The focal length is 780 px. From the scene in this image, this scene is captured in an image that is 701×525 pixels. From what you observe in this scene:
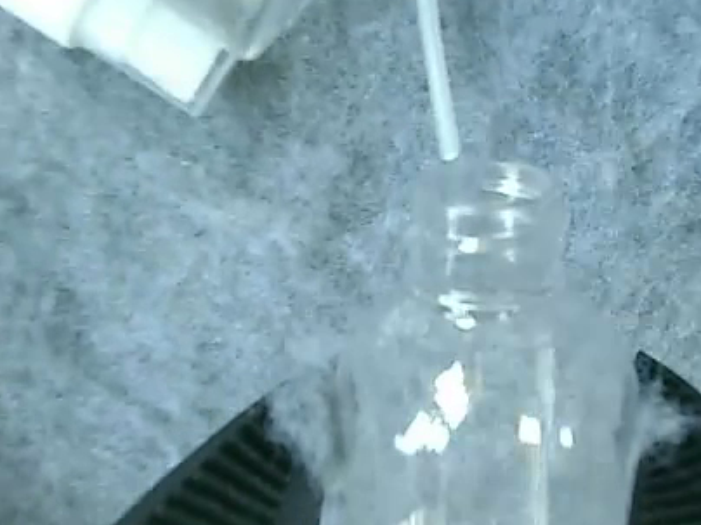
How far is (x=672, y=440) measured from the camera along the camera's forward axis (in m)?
0.103

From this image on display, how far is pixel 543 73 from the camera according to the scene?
0.470 feet

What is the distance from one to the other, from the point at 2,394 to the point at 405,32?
0.420ft

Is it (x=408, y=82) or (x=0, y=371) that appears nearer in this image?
(x=408, y=82)

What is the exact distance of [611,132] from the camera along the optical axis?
14.6cm

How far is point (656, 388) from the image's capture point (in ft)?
0.367

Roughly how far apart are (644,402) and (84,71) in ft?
0.386

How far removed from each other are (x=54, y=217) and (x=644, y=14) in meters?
0.124

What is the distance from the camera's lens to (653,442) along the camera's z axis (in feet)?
0.341

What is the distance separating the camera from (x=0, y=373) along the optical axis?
190 millimetres

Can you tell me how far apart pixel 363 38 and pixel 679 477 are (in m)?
0.092

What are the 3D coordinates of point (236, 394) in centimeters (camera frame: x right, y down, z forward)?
(-2.6, 3.1, 18.4)

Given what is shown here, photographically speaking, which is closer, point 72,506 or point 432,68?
point 432,68

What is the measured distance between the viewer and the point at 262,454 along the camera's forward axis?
4.27 inches

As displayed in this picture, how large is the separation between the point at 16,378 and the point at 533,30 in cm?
14.0

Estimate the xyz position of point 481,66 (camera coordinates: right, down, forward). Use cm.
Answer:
(2.4, -3.6, 14.4)

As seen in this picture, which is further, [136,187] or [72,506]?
[72,506]

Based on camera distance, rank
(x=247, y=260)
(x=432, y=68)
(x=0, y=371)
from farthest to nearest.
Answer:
1. (x=0, y=371)
2. (x=247, y=260)
3. (x=432, y=68)

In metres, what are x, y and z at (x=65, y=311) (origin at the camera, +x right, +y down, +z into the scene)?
(-0.064, 0.011, 0.180)

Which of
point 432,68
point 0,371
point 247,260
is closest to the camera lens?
point 432,68

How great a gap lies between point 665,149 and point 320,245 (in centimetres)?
7.1

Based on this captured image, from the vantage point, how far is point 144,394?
18.7cm

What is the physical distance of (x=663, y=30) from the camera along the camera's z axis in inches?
5.41
